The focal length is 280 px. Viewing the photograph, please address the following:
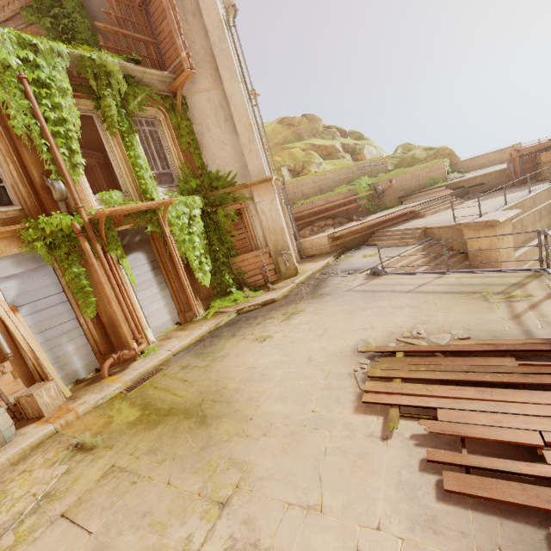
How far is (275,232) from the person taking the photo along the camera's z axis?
12.4 metres

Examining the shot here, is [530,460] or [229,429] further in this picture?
[229,429]

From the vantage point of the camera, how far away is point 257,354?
270 inches

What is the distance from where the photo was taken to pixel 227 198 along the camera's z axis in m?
11.7

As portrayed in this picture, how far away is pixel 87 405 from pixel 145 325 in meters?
3.27

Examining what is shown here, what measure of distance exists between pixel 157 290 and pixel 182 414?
5.70m

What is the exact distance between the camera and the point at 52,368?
7.38 meters

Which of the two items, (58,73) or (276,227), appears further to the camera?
(276,227)

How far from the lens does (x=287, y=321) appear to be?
8281mm

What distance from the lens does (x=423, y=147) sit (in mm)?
24844

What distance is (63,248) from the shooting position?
24.8 feet

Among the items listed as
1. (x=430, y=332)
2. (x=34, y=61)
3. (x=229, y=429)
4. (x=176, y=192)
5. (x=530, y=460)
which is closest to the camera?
(x=530, y=460)

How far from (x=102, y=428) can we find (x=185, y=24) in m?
13.8

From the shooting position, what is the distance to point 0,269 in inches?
271

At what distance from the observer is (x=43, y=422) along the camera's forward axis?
635 cm

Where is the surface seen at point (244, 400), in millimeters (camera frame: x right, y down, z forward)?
(-597, 2380, 5234)

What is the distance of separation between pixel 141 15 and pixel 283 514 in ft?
49.2

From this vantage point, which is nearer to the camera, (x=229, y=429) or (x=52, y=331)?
(x=229, y=429)

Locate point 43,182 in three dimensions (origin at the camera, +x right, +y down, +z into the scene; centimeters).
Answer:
(-616, -248, 731)

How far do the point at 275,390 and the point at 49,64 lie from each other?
1022cm

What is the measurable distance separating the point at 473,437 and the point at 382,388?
1.30 metres

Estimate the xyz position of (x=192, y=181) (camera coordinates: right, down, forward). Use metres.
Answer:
(-3.39, -3.84, 11.23)

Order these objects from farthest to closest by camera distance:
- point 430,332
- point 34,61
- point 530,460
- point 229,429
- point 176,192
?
point 176,192 > point 34,61 > point 430,332 > point 229,429 > point 530,460
